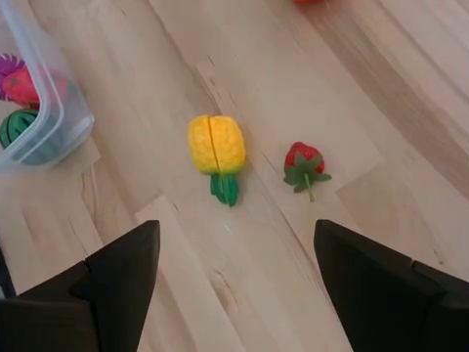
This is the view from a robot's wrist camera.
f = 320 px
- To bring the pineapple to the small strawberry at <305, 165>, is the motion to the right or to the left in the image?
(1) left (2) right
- (2) right
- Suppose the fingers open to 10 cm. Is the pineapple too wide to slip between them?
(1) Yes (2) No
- (2) No
